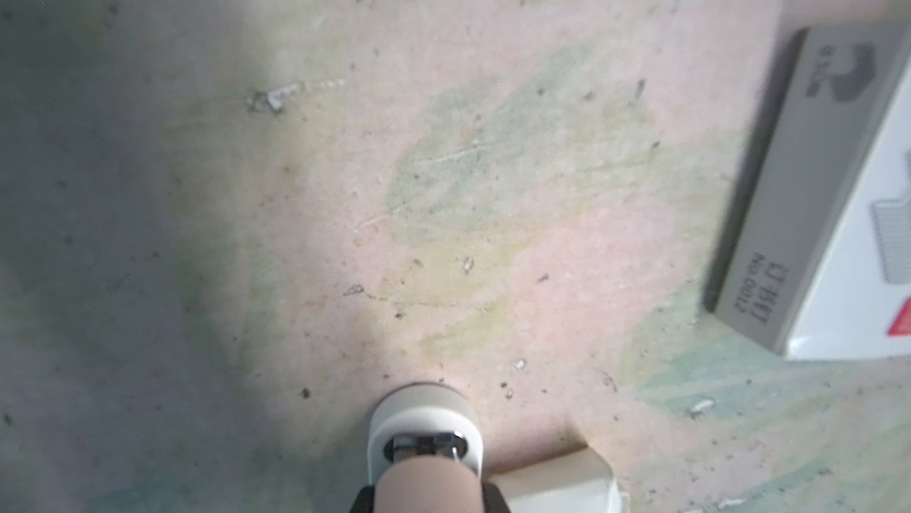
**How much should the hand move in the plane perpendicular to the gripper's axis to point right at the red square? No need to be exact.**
Right by 9 centimetres, then up by 5 centimetres.

